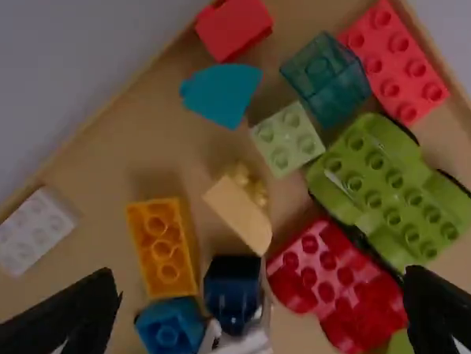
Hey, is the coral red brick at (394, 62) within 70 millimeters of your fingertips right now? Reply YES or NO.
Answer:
NO
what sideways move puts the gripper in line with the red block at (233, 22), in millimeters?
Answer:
Should be 13 millimeters left.
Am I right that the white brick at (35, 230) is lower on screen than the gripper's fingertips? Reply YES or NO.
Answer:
NO.
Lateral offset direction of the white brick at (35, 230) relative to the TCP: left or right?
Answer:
Left!
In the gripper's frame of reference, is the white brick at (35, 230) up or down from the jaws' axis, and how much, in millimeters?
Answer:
It's 52 millimeters down in the gripper's frame.
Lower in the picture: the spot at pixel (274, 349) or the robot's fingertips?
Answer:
In the picture, the spot at pixel (274, 349) appears lower than the robot's fingertips.
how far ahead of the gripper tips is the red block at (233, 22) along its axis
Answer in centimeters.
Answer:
9.4 centimeters or so.
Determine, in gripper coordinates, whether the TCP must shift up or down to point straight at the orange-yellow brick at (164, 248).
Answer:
It's down.
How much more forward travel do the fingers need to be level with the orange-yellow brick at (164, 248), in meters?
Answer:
0.079 meters.
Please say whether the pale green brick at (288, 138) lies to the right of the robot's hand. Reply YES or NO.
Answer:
YES
